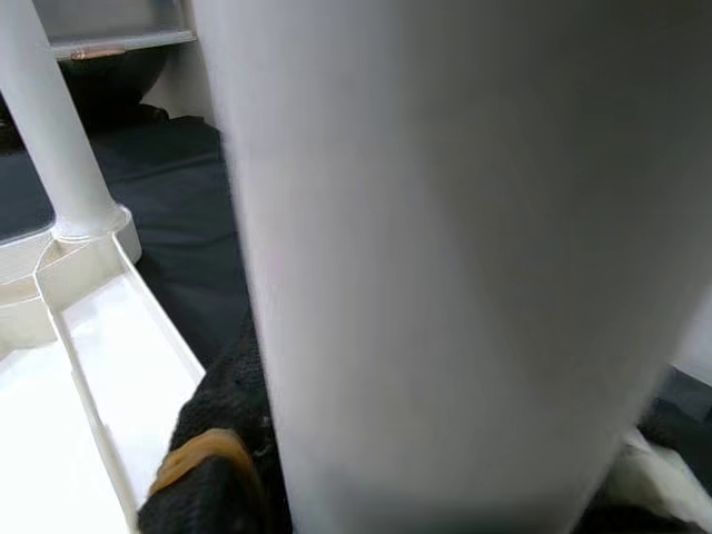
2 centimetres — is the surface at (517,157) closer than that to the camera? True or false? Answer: false
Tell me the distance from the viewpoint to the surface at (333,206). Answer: About 4.6 centimetres.
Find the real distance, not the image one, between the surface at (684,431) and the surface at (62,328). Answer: Close to 34.3 centimetres.
